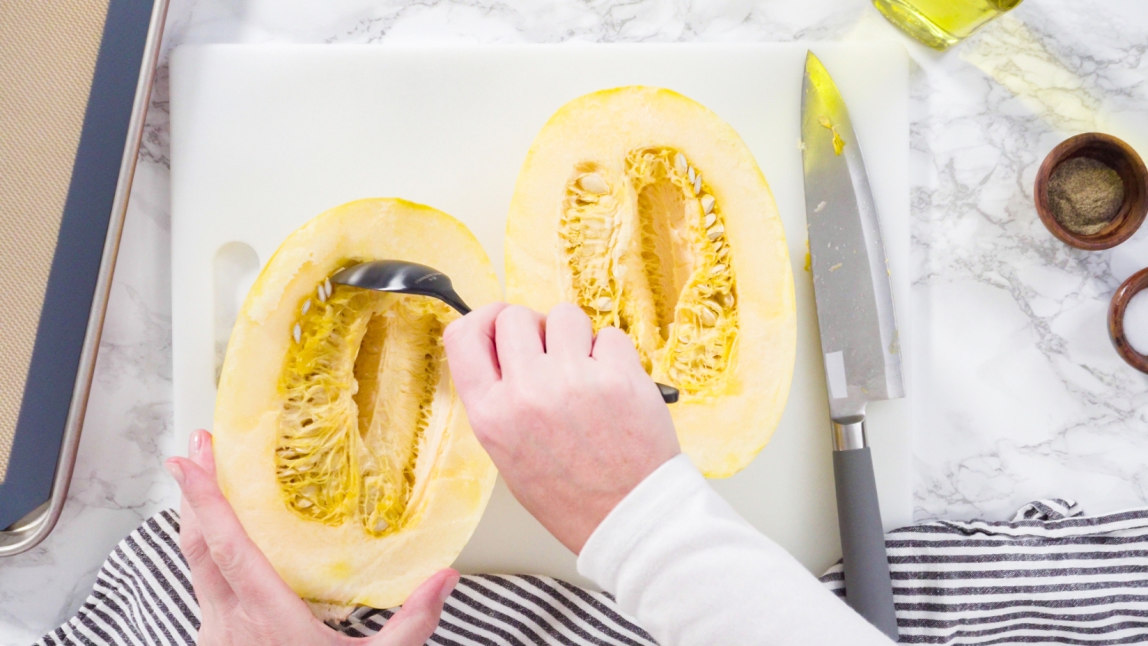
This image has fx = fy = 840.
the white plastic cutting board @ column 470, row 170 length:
45 centimetres.
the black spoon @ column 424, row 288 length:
16 centimetres.
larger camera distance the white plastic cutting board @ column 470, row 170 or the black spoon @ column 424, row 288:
The white plastic cutting board.
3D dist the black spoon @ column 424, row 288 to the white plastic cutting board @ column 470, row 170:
13 centimetres.
